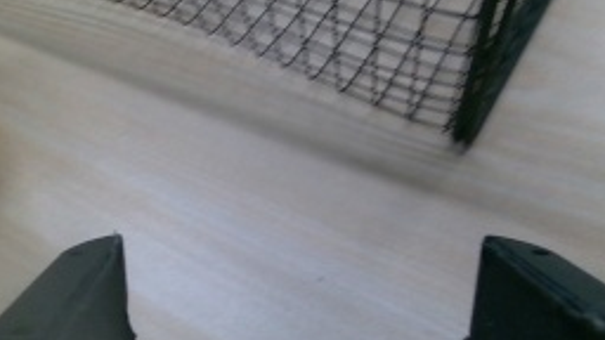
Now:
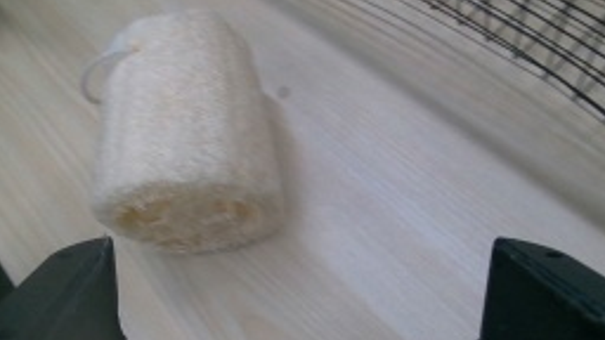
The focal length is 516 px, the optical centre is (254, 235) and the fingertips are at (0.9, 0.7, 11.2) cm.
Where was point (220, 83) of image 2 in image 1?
out of view
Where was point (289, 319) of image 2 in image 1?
out of view
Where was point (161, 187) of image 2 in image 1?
out of view
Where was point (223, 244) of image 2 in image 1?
out of view
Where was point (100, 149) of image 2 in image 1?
out of view
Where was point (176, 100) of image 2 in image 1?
out of view
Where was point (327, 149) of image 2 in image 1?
[32, 130]
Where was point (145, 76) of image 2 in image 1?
out of view
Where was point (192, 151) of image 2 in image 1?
out of view
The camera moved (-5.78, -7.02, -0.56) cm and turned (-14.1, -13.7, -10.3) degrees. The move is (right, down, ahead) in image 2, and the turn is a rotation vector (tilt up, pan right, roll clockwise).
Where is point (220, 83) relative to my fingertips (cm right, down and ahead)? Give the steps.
In image 1: out of view, so can't triangulate
Depth by eye ≈ 17.2 cm
Right of the camera = (x - centre x) · depth / focal length = (220 - 254) · 17.2 / 516 = -1.1 cm
Down from the camera = (y - centre y) · depth / focal length = (83 - 235) · 17.2 / 516 = -5.1 cm
From the fingertips = (right, down, depth) - fingertips = (-1.1, -5.1, 17.2) - (0.9, 0.7, 11.2) = (-2.0, -5.8, 6.0) cm
Between the fingers? no
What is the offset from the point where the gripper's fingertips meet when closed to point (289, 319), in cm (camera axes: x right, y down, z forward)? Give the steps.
In image 1: out of view, so can't triangulate
Depth by eye ≈ 19.5 cm
Right of the camera = (x - centre x) · depth / focal length = (289 - 254) · 19.5 / 516 = 1.3 cm
Down from the camera = (y - centre y) · depth / focal length = (319 - 235) · 19.5 / 516 = 3.2 cm
From the fingertips = (right, down, depth) - fingertips = (1.3, 3.2, 19.5) - (0.9, 0.7, 11.2) = (0.4, 2.5, 8.3) cm
Between the fingers? no
